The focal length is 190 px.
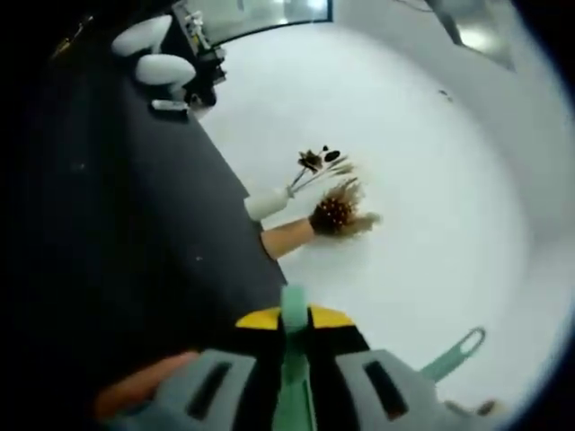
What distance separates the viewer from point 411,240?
616 millimetres

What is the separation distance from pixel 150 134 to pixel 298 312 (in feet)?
0.636

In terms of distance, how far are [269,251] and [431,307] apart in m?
0.653

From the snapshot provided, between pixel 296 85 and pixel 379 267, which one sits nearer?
pixel 379 267

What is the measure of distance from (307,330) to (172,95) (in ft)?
1.022

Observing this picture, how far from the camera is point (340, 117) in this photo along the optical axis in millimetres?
797

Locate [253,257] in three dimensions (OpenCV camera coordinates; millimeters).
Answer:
(-81, 75, 345)

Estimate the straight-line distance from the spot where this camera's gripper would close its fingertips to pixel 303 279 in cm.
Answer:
51.6

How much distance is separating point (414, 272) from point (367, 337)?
0.293m

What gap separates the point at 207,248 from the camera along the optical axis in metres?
0.175

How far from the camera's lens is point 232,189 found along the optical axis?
1.385 feet

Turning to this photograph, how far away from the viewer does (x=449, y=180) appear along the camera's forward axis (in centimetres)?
67.0

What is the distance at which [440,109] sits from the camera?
0.808 metres

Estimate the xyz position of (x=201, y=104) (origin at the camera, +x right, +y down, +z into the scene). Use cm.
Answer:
(-60.0, -71.2, 92.0)

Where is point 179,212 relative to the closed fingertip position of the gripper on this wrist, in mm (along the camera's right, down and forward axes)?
(-103, -55, 21)

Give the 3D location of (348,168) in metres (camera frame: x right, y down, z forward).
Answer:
(0.146, -0.141, 0.512)

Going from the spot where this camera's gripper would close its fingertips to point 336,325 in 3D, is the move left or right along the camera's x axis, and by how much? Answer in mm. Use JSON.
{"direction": "right", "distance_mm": 21}

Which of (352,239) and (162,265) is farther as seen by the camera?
(352,239)

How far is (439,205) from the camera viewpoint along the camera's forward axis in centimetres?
64.2

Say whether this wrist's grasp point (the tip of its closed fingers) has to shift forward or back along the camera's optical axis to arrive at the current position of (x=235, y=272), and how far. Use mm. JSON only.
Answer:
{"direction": "forward", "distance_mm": 97}

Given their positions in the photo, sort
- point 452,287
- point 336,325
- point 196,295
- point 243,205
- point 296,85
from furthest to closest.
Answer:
1. point 296,85
2. point 452,287
3. point 243,205
4. point 196,295
5. point 336,325

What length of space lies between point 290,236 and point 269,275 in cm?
13.0

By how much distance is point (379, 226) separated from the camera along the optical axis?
642 mm

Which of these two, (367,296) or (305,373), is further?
(367,296)

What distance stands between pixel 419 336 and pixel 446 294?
0.202m

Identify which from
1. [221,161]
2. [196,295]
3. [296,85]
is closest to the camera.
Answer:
[196,295]

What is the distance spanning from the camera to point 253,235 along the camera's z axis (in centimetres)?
44.0
